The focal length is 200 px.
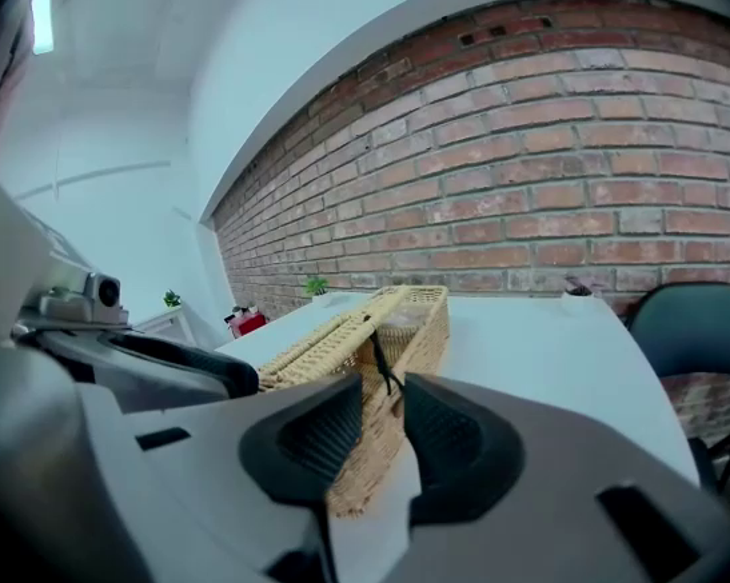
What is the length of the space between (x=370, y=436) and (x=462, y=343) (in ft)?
0.736

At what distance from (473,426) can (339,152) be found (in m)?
0.678

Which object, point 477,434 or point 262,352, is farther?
point 262,352

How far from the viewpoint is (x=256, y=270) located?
1.200 meters

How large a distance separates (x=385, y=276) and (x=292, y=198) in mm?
506

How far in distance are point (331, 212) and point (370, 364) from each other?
520mm

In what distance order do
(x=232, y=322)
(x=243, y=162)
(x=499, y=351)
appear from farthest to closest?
1. (x=232, y=322)
2. (x=243, y=162)
3. (x=499, y=351)

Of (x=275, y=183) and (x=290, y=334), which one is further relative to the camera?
(x=275, y=183)

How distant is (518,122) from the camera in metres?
0.245

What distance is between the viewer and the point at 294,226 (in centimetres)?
79.4

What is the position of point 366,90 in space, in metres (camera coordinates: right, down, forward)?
(-0.009, -0.551, 0.401)

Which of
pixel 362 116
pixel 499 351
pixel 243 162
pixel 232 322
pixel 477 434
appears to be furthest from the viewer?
pixel 232 322

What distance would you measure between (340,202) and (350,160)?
0.426 ft

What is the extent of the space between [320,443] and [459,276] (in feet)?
1.480

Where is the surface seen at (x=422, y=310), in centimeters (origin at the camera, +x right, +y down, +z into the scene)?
(7.6, 2.6, 26.1)

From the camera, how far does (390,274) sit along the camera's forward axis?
57.1 centimetres

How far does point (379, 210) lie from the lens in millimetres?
520

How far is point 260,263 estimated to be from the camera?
44.33 inches

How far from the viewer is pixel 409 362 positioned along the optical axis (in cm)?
18.3

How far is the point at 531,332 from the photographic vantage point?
261 mm

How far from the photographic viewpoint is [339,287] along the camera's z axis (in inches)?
28.84

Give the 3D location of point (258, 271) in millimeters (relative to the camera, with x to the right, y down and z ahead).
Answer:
(-668, -116, 1189)

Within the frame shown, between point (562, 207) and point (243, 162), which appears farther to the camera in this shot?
point (243, 162)
